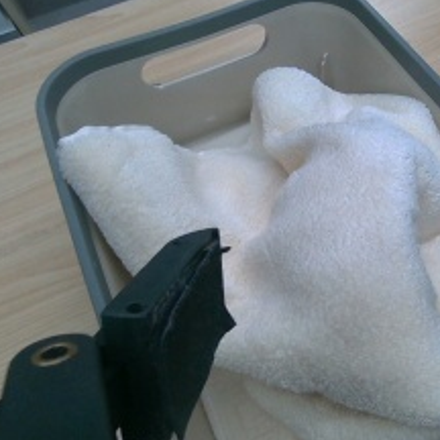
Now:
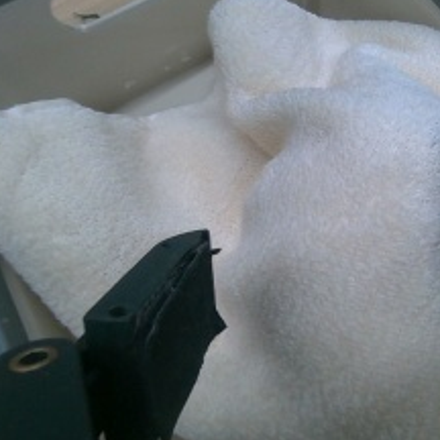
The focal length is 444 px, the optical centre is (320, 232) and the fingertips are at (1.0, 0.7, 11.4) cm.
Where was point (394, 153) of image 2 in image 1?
[380, 160]
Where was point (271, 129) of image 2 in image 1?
[296, 152]
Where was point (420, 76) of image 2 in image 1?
[404, 127]
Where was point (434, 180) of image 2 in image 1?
[407, 179]
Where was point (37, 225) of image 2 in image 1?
[130, 198]
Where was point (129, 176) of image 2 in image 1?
[189, 180]
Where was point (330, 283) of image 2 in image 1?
[334, 236]
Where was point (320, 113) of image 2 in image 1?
[333, 136]
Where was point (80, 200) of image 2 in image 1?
[158, 187]
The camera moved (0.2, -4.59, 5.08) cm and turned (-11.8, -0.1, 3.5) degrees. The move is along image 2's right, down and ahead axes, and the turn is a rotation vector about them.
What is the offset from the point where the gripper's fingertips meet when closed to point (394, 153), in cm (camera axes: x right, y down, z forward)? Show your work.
Match in image 1: (380, 160)
Lens distortion: small
Without the rotation = (380, 160) rotated by (11.8, 0.1, -3.5) degrees = (377, 58)
Disparity in y = 58 - 153 = -95 px
Pixels from centre = 58 - 232 = -174 px
Depth = (focal length × move down - pixels from centre × move ahead) / disparity = (444 × (-4.59) - (-174) × 5.08) / (-95) = (-2037.96 - (-883.92)) / (-95) = -1154.04 / (-95) = 12.1 cm
Right of the camera = (x - centre x) × depth / focal length = (394 - 320) × 12.1 / 444 = 2.0 cm
Down from the camera = (y - centre y) × depth / focal length = (153 - 232) × 12.1 / 444 = -2.2 cm
From the fingertips = (right, down, depth) - fingertips = (2.0, -2.2, 12.1) - (1.0, 0.7, 11.4) = (1.0, -2.9, 0.7) cm
Between the fingers? no
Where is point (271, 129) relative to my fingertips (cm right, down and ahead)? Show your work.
Match in image 1: (296, 152)
Lens distortion: small
Without the rotation = (296, 152) rotated by (11.8, 0.1, -3.5) degrees = (287, 54)
Disparity in y = 54 - 129 = -75 px
Pixels from centre = 54 - 232 = -178 px
Depth = (focal length × move down - pixels from centre × move ahead) / disparity = (444 × (-4.59) - (-178) × 5.08) / (-75) = (-2037.96 - (-904.24)) / (-75) = -1133.72 / (-75) = 15.1 cm
Right of the camera = (x - centre x) × depth / focal length = (271 - 320) × 15.1 / 444 = -1.7 cm
Down from the camera = (y - centre y) × depth / focal length = (129 - 232) × 15.1 / 444 = -3.5 cm
From the fingertips = (right, down, depth) - fingertips = (-1.7, -3.5, 15.1) - (1.0, 0.7, 11.4) = (-2.7, -4.2, 3.7) cm
Between the fingers? no
